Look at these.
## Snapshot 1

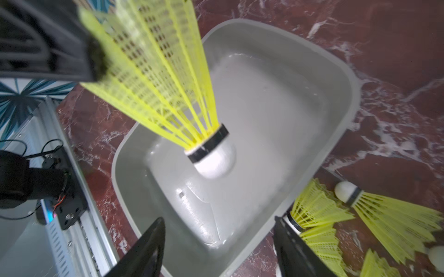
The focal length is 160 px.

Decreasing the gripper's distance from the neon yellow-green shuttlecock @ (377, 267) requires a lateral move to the right.
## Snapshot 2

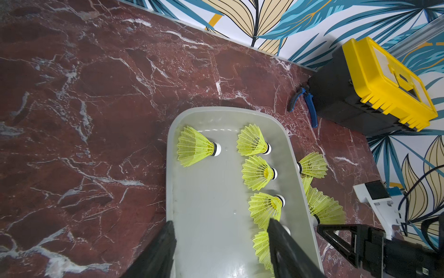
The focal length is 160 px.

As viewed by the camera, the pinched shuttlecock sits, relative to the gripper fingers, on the right.
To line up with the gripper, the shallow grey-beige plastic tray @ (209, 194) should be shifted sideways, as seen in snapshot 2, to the right.
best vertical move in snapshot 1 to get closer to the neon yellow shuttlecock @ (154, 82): up
